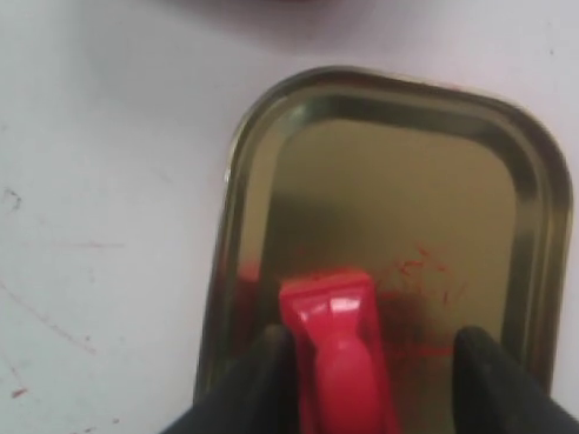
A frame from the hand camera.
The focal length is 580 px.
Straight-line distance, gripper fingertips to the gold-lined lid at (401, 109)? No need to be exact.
about 7 cm
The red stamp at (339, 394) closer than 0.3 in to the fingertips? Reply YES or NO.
NO
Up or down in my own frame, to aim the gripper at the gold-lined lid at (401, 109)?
up
